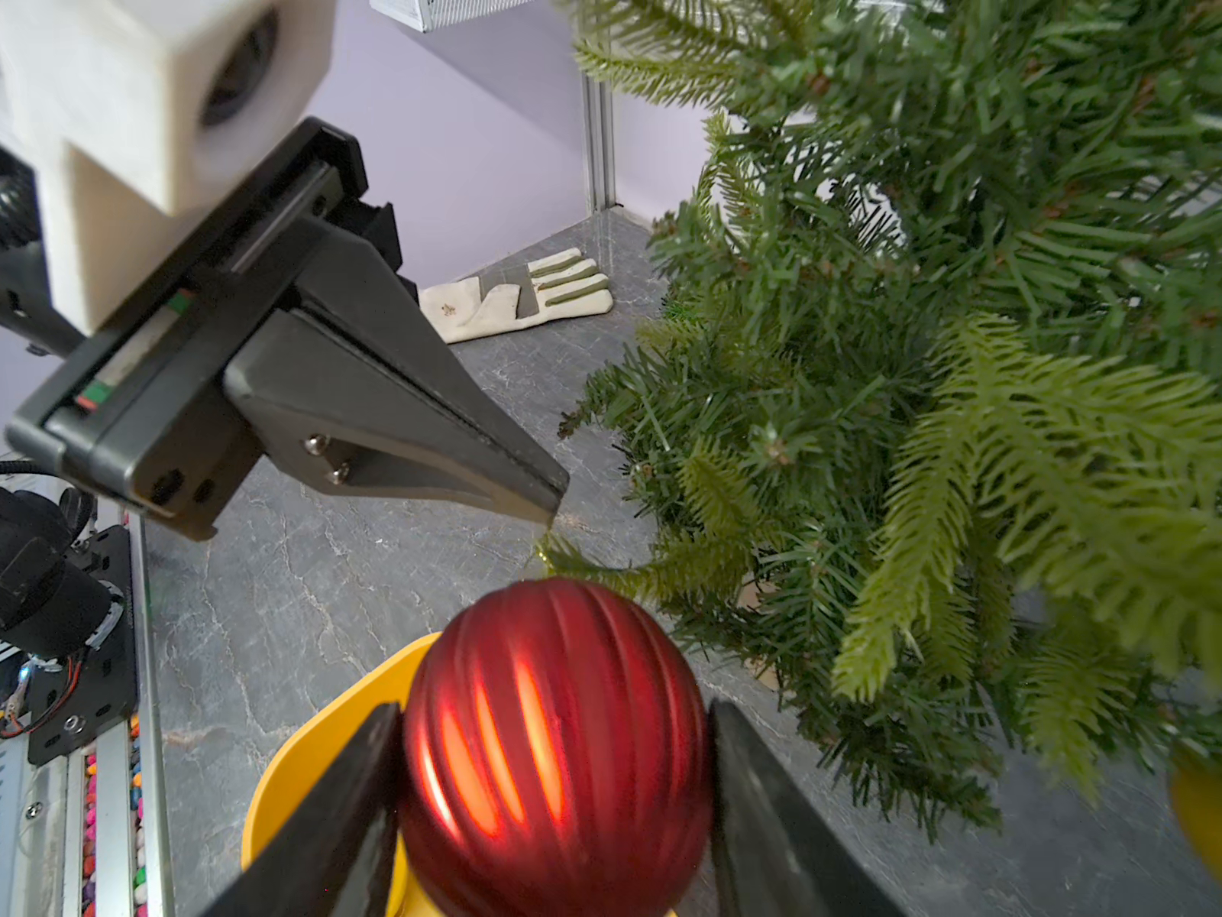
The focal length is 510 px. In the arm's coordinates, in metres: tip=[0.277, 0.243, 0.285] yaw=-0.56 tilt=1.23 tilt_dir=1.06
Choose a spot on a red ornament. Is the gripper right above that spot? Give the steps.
Red ornament: pixel (554, 761)
Spot straight below the gripper: (549, 739)
Error right in the image ≈ 0.004 m
Error up in the image ≈ -0.010 m
Image right, in the arm's axes = (cos(yaw), sin(yaw)) = (cos(-0.56), sin(-0.56)) = (0.847, -0.531)
Image up, in the arm's axes = (-sin(yaw), cos(yaw)) = (0.531, 0.847)
Move = error right × image right + error up × image up = 0.004 × (0.847, -0.531) + (-0.010) × (0.531, 0.847) = (-0.002, -0.011) m
Target = tip + move = (0.277, 0.243) + (-0.002, -0.011) = (0.275, 0.232) m
Length of the move = √((-0.002)² + (-0.011)²) = 0.011 m
Lined up (within 0.02 m)? 0.011 < 0.02, so yes
